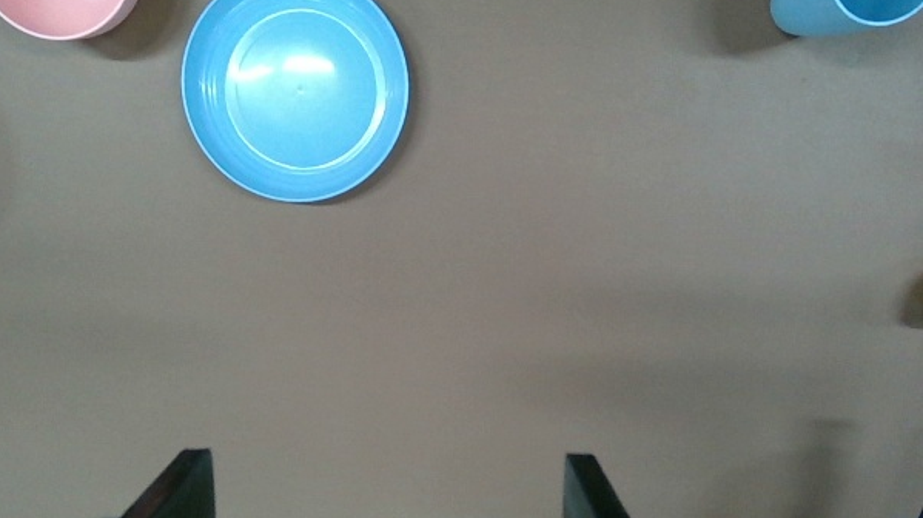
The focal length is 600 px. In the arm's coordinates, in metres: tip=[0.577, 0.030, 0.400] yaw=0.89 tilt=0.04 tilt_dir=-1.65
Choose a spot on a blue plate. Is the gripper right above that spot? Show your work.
Blue plate: at (295, 62)
Spot straight below the gripper: (433, 254)
Offset right in the picture ≈ -0.120 m
Offset up in the picture ≈ 0.175 m
Picture right, in the arm's axes = (cos(yaw), sin(yaw)) = (cos(0.89), sin(0.89)) = (0.629, 0.777)
Picture up, in the arm's axes = (-sin(yaw), cos(yaw)) = (-0.777, 0.629)
Move = offset right × picture right + offset up × picture up = -0.120 × (0.629, 0.777) + 0.175 × (-0.777, 0.629) = (-0.211, 0.017) m
New position = tip + move = (0.577, 0.030) + (-0.211, 0.017) = (0.366, 0.047) m
Distance to move = √((-0.211)² + 0.017²) = 0.212 m
Lined up (within 0.02 m)? 0.212 ≥ 0.02, so no
